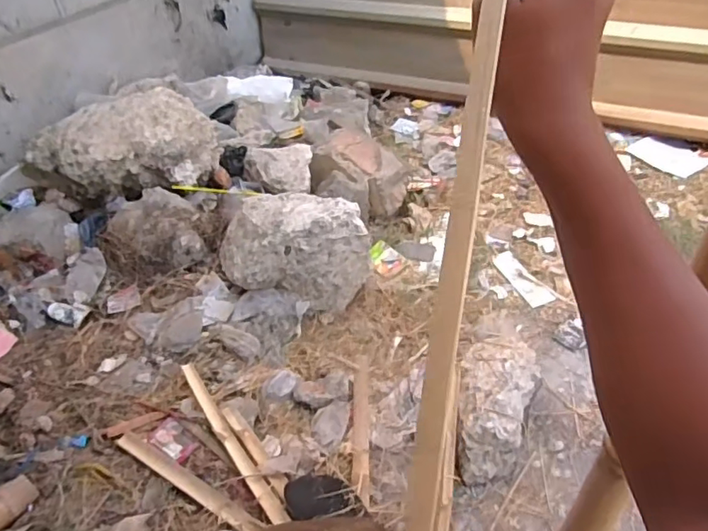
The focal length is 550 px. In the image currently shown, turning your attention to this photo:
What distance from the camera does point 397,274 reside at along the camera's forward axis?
1379 mm

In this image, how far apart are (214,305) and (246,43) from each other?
4.317 ft

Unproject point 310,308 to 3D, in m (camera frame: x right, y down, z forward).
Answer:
(-0.100, 0.098, 1.261)

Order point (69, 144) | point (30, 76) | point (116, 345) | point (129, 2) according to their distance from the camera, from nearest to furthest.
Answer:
point (116, 345), point (69, 144), point (30, 76), point (129, 2)

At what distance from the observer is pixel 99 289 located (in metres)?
1.316

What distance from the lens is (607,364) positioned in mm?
306

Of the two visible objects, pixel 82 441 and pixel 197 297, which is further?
pixel 197 297

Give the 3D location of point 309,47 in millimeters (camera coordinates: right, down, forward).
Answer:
(-182, -885, 2234)

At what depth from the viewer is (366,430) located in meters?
1.046

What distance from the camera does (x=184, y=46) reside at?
1913 mm

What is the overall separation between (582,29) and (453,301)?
183 mm

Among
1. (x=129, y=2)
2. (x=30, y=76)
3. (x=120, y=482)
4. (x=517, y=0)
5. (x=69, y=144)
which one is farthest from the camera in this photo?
(x=129, y=2)

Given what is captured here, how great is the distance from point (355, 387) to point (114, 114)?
93.8 cm

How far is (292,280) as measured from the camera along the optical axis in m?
1.231

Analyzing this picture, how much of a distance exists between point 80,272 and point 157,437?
0.545 meters

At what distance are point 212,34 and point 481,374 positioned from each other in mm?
1605

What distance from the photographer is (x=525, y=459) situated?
100.9 cm

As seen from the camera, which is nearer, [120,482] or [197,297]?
[120,482]

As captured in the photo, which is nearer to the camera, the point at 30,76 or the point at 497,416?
the point at 497,416

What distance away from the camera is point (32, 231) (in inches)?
52.91

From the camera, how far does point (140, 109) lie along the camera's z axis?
1414 mm

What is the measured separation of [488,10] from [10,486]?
1.038 metres

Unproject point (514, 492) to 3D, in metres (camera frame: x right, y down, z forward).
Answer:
(0.281, 0.397, 0.965)
